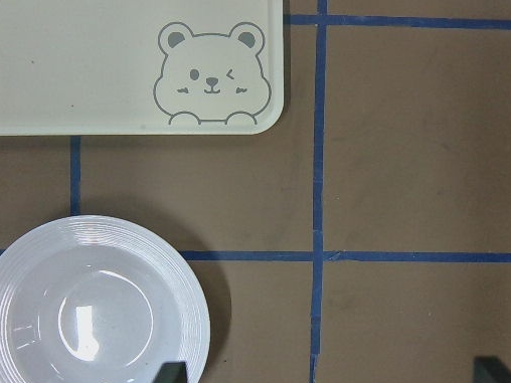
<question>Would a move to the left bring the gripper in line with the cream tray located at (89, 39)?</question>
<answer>Yep</answer>
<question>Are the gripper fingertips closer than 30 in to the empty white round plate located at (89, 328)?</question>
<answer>Yep</answer>
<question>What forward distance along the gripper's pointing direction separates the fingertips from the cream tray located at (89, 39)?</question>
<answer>~12.7 in</answer>
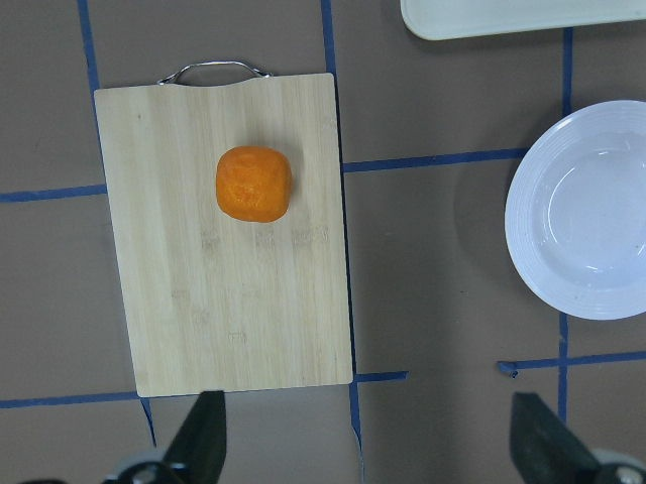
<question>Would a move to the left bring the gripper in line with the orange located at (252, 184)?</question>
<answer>Yep</answer>
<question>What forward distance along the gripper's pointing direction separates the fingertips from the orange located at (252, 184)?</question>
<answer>~10.5 in</answer>
